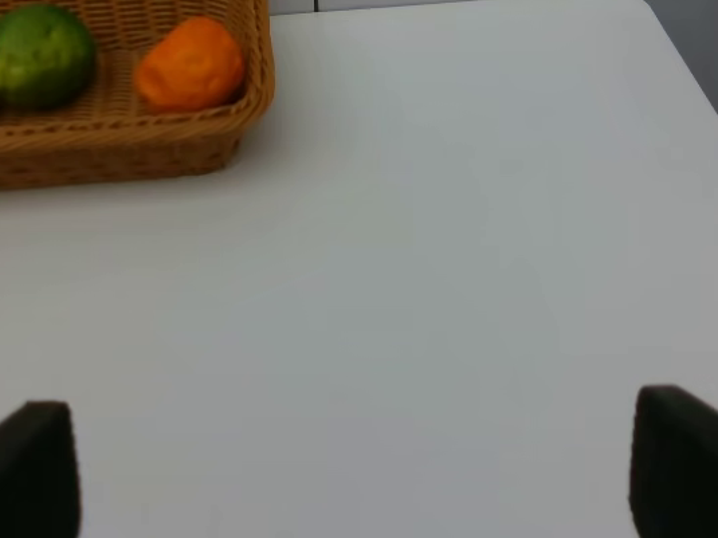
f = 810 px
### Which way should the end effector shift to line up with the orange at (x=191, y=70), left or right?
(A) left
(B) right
A

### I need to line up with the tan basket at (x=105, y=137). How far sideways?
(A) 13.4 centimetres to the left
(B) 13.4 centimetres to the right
A

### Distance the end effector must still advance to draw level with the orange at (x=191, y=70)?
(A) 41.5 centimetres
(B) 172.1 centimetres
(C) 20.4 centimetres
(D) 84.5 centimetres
A

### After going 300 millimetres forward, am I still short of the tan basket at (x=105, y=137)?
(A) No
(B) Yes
B

